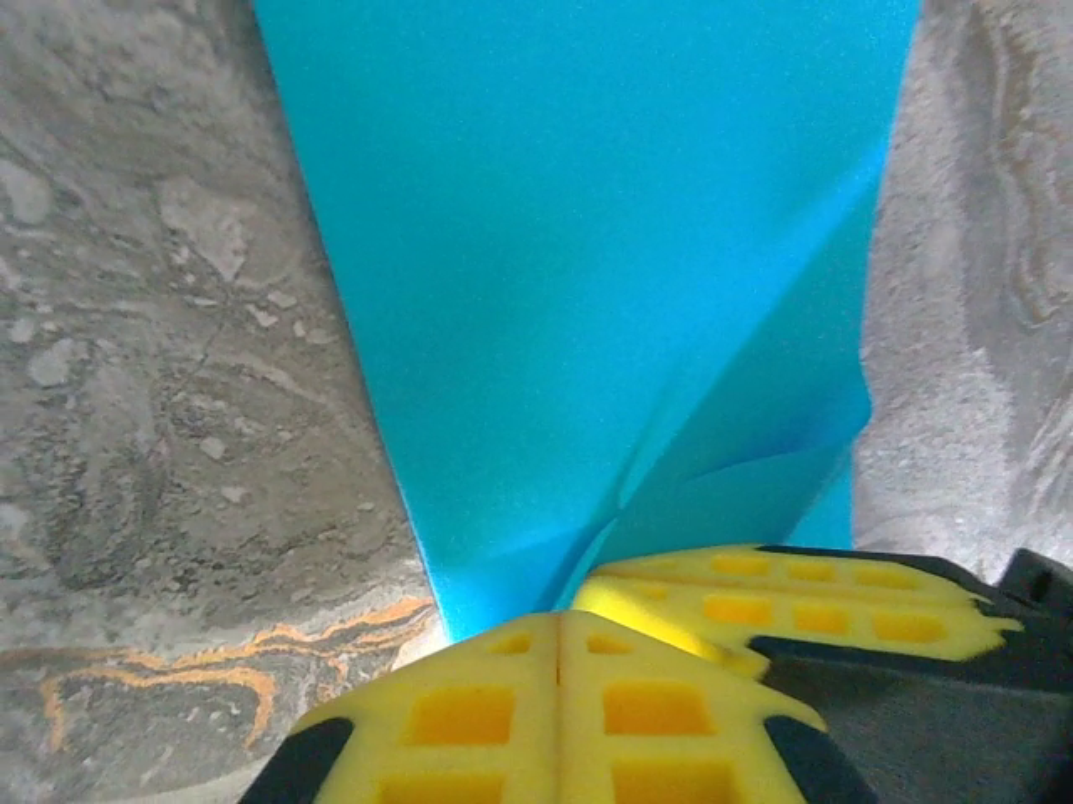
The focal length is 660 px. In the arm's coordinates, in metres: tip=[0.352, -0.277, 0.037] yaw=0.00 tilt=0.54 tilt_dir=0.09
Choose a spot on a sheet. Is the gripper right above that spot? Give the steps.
Sheet: at (587, 252)
Going straight down, the gripper lands at: (493, 577)
Error right in the picture ≈ 0.017 m
Error up in the picture ≈ 0.052 m
Picture right, in the arm's axes = (cos(yaw), sin(yaw)) = (cos(0.00), sin(0.00)) = (1.000, 0.000)
Picture up, in the arm's axes = (-sin(yaw), cos(yaw)) = (0.000, 1.000)
Move = error right · picture right + error up · picture up = 0.017 · (1.000, 0.000) + 0.052 · (0.000, 1.000) = (0.017, 0.052) m
Target = tip + move = (0.352, -0.277) + (0.017, 0.052) = (0.369, -0.225) m
Distance to move = √(0.017² + 0.052²) = 0.055 m
Lined up (within 0.02 m)? 0.055 ≥ 0.02, so no
